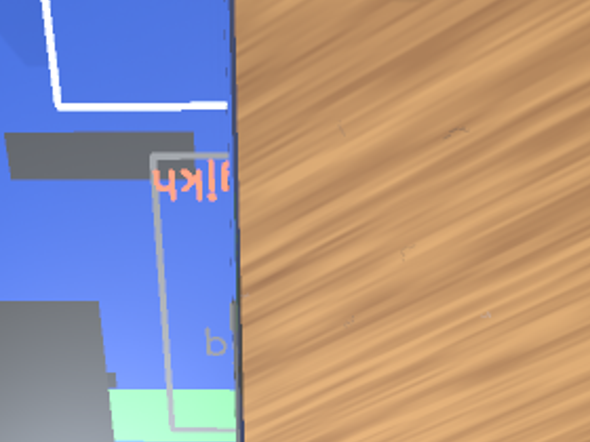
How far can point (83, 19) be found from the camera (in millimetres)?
193

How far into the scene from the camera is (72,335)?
0.22m

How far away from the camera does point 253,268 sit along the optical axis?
0.799 feet

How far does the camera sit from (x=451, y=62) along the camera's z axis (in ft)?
0.73

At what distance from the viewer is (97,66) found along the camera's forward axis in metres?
0.20

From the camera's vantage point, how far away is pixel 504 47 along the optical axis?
221 mm

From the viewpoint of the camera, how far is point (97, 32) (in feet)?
0.64
